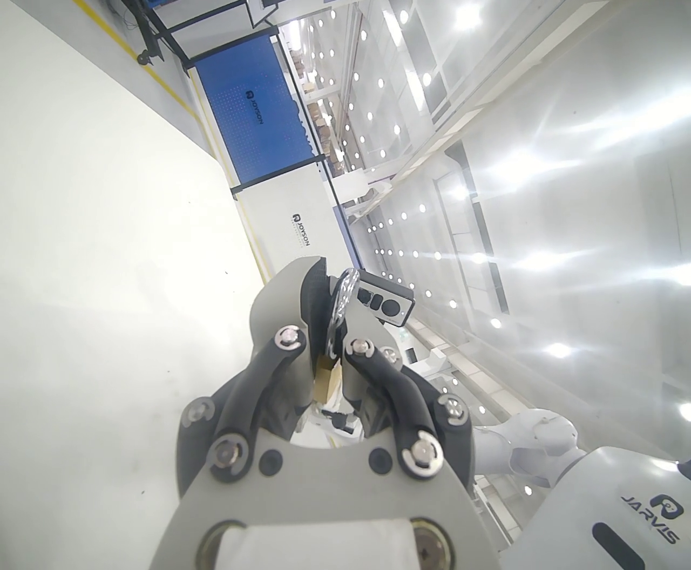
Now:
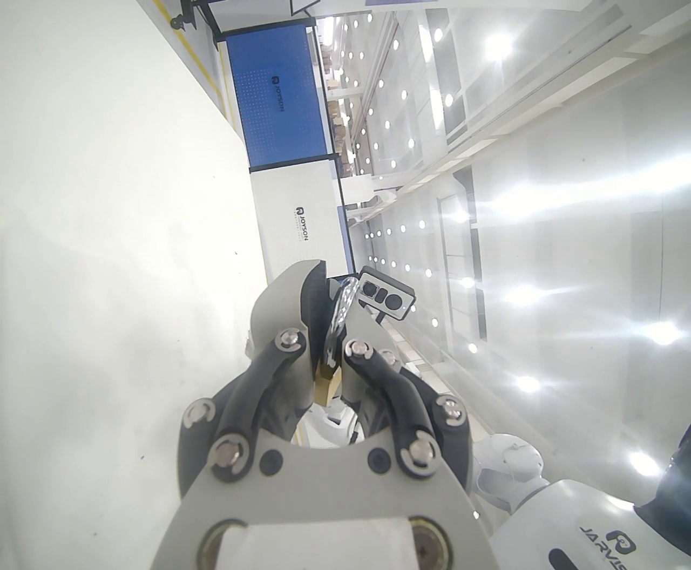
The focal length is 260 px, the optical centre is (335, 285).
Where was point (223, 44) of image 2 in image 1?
[193, 70]
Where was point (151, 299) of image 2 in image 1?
[134, 335]
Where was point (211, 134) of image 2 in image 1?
[182, 162]
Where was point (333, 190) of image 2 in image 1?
[325, 191]
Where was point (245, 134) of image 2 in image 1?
[230, 152]
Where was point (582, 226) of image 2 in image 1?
[586, 180]
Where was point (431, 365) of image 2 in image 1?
[457, 347]
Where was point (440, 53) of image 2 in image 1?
[409, 35]
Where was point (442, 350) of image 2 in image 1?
[465, 330]
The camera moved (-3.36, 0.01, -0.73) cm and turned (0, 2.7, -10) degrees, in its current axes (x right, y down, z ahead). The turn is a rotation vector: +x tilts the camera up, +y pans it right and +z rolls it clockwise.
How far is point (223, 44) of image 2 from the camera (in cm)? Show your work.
Match in image 1: (193, 70)
Lens distortion: too large to triangulate
Depth by eye ≈ 286.3 cm
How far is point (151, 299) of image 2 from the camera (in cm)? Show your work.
Match in image 1: (134, 335)
Lens distortion: too large to triangulate
Depth by eye ≈ 22.4 cm
